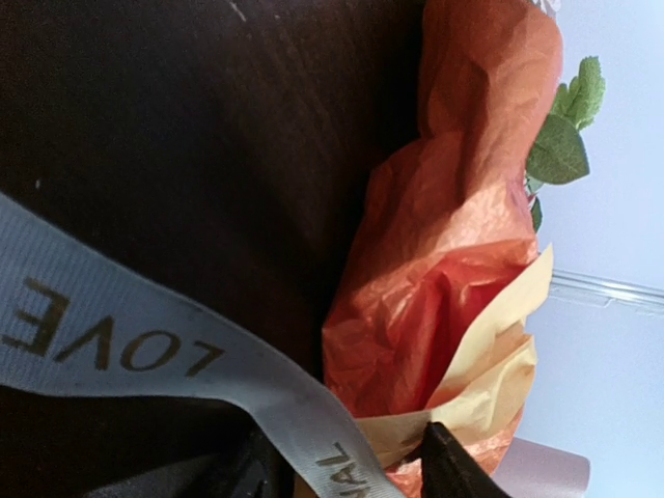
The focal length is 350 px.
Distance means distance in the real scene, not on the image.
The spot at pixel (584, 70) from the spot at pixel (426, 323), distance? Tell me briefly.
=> roughly 207 mm
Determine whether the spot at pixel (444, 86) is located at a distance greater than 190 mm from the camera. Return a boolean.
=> False
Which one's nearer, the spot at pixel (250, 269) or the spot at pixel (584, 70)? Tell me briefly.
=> Going with the spot at pixel (250, 269).
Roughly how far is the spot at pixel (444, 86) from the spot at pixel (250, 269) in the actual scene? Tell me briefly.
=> Looks like 77 mm.
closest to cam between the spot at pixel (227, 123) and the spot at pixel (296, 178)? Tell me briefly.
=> Should be the spot at pixel (227, 123).
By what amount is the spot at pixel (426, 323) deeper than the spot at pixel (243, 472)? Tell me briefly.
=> The spot at pixel (426, 323) is farther by 41 mm.
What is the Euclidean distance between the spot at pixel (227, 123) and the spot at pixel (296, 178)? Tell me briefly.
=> Best guess: 29 mm.
